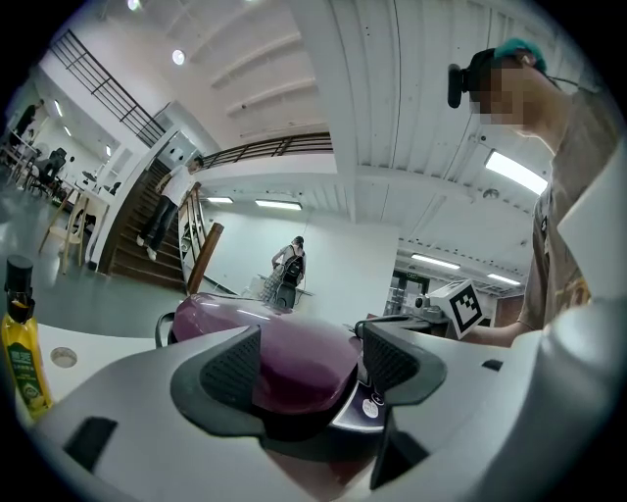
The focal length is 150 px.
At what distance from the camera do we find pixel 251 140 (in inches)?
215.70

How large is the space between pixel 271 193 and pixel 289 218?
28.26 inches

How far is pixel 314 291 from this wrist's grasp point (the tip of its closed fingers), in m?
2.731

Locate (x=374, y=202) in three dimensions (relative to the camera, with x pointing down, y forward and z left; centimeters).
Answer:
(-91.1, 245.4, -111.0)

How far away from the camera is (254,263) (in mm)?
3330

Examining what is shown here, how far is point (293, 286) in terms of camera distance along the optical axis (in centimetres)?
209.1

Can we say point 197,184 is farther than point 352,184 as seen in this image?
Yes

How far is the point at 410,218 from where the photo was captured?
2.447 m

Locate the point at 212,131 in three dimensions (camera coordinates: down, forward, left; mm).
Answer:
(-4900, 4264, 4040)

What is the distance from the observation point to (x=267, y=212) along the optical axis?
147.05 inches

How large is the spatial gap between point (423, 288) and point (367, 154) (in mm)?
5030

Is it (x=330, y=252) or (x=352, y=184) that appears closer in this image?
(x=352, y=184)

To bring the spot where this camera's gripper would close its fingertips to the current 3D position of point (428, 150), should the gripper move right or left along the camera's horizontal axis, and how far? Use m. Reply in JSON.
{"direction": "right", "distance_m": 1.313}

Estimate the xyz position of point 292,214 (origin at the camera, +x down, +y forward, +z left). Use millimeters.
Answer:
(-948, 3495, 487)

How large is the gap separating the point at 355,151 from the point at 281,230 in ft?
7.698

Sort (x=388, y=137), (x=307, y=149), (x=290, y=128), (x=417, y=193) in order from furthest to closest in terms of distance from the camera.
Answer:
(x=290, y=128)
(x=307, y=149)
(x=417, y=193)
(x=388, y=137)

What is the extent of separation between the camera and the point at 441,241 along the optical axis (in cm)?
267.9

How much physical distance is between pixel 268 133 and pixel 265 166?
14.379 feet

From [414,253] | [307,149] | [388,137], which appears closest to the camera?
[388,137]

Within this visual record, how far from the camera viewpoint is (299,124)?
14.457 feet

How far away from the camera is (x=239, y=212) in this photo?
159.68 inches

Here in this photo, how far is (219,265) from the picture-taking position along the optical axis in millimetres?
3632

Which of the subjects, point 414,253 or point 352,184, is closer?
point 352,184

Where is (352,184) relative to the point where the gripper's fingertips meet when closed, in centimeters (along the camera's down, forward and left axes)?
(-102.3, 183.5, -55.2)

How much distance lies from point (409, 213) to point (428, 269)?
2.778 meters

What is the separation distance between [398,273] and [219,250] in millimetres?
5899

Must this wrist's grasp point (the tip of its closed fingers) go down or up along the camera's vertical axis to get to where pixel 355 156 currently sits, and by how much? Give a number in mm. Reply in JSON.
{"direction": "up", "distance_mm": 1255}
